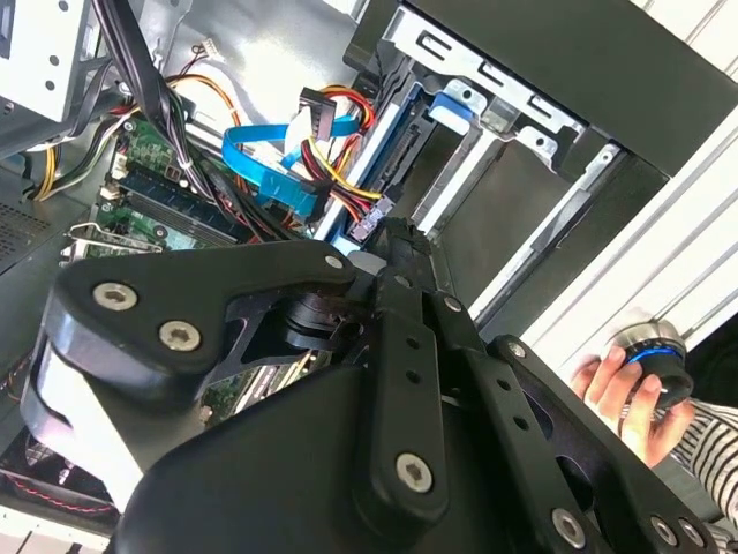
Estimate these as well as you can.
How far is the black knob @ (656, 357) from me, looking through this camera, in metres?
0.404

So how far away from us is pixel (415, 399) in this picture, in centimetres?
7.7

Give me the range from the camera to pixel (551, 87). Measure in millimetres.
158

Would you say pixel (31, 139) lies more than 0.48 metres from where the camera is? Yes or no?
no

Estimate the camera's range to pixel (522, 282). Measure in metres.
0.201

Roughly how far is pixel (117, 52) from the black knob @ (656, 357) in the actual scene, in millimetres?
457

